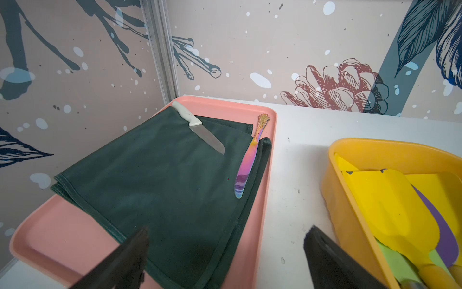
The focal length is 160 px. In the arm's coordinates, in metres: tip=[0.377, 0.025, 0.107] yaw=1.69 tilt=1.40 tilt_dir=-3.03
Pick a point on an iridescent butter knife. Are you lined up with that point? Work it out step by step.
Iridescent butter knife: at (246, 164)
Where the gripper would land if it went straight down: (227, 286)
Offset right in the image ≈ 0.030 m
Offset up in the image ≈ 0.143 m
Image right, in the arm's axes = (cos(yaw), sin(yaw)) = (cos(1.69), sin(1.69)) = (-0.119, 0.993)
Image up, in the arm's axes = (-sin(yaw), cos(yaw)) = (-0.993, -0.119)
Move = offset right · image right + offset up · image up = 0.030 · (-0.119, 0.993) + 0.143 · (-0.993, -0.119) = (-0.146, 0.013) m
Target = tip + move = (0.377, 0.025) + (-0.146, 0.013) = (0.231, 0.038) m
Distance to move = √((-0.146)² + 0.013²) = 0.147 m
Lined up (within 0.02 m)? 0.147 ≥ 0.02, so no
